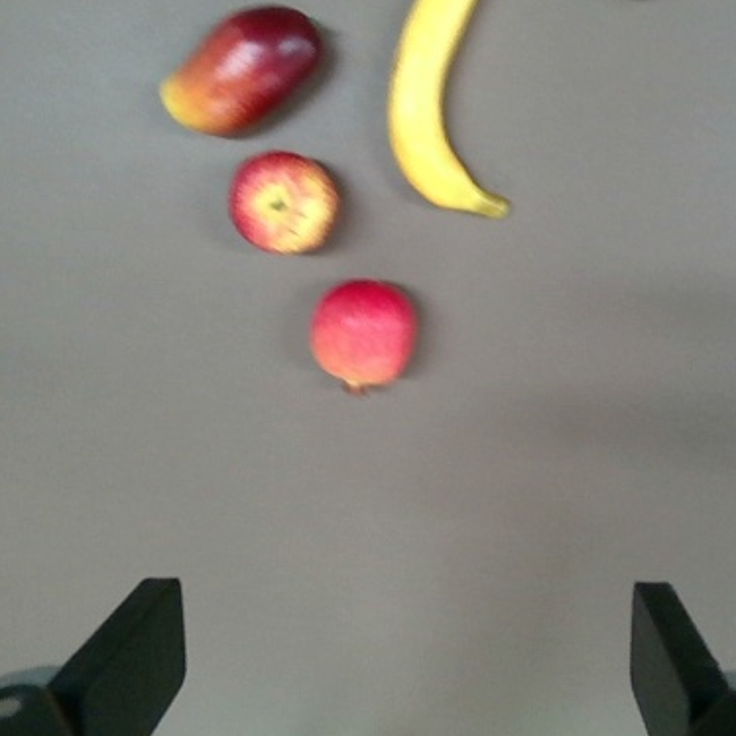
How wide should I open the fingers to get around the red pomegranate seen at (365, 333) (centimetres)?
7.8
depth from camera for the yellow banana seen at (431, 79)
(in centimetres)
53.5
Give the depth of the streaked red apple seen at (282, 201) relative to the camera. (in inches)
20.8
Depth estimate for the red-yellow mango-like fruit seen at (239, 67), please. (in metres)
0.519
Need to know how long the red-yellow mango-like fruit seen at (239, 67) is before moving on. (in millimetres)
113
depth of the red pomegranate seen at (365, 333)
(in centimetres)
54.3
